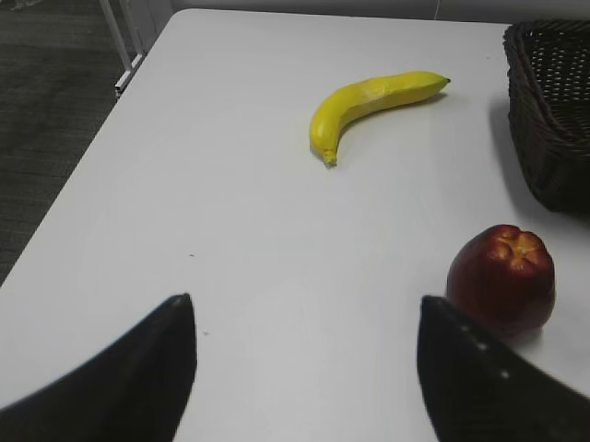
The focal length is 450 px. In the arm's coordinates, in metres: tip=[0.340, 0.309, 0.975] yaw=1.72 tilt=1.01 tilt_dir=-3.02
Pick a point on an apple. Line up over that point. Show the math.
Apple: pixel (501, 277)
Going straight down, the gripper lands: below the picture
Gap right in the picture ≈ 0.142 m
Gap up in the picture ≈ 0.103 m
Picture right, in the arm's axes = (cos(yaw), sin(yaw)) = (cos(1.72), sin(1.72)) = (-0.149, 0.989)
Picture up, in the arm's axes = (-sin(yaw), cos(yaw)) = (-0.989, -0.149)
Move = gap right × picture right + gap up × picture up = 0.142 × (-0.149, 0.989) + 0.103 × (-0.989, -0.149) = (-0.123, 0.125) m
Target = tip + move = (0.340, 0.309) + (-0.123, 0.125) = (0.217, 0.434) m
Length of the move = √((-0.123)² + 0.125²) = 0.175 m
Lined up before moving (within 0.02 m)? 0.175 ≥ 0.02, so no
